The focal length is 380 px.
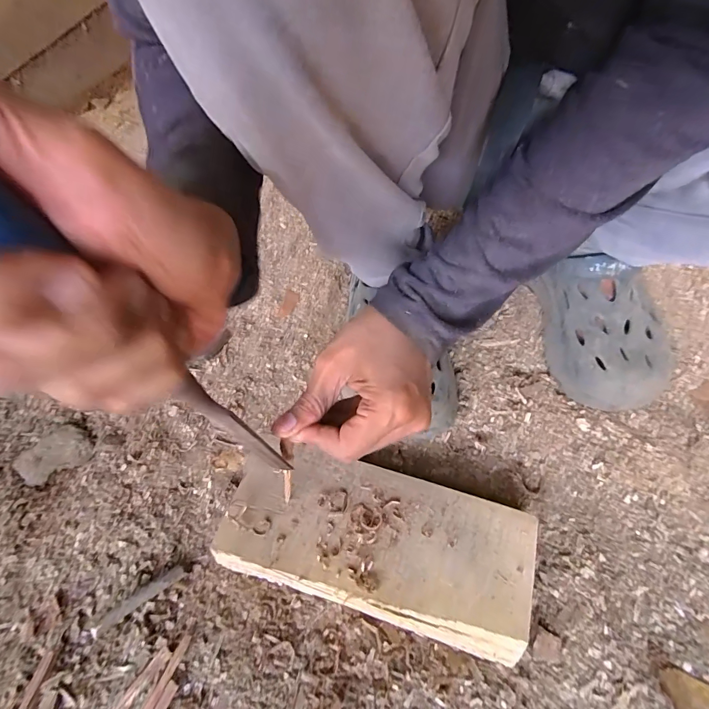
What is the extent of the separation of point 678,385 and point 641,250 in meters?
0.159

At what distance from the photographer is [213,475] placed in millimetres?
395

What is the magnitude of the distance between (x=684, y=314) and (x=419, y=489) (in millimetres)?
407

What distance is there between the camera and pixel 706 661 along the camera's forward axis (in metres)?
0.294

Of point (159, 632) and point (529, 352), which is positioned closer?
point (159, 632)

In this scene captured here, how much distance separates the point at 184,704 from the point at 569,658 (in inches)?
11.69

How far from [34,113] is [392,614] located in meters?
0.346

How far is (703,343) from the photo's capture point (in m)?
0.443

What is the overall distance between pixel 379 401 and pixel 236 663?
25.1cm

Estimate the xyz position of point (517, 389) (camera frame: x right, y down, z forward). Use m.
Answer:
(0.171, 0.037, 0.400)

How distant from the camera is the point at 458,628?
0.929 ft

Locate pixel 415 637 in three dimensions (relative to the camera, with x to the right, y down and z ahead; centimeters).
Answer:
(4.9, 22.6, 30.6)

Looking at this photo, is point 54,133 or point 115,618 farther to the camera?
point 115,618

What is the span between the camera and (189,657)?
0.309 metres

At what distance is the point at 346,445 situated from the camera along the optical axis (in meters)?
0.236

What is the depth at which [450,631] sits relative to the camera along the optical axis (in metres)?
0.287

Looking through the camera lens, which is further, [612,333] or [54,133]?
[612,333]

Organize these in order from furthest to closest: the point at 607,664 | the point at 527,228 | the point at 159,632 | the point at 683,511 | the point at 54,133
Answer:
the point at 683,511 > the point at 159,632 > the point at 607,664 > the point at 527,228 > the point at 54,133

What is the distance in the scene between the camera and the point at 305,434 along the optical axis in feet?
0.822

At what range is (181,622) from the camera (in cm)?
32.5

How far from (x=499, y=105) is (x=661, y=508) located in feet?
1.221

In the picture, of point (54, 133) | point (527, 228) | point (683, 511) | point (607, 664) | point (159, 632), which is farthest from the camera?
point (683, 511)

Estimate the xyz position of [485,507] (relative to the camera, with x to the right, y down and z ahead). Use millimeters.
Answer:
(112, 131, 327)
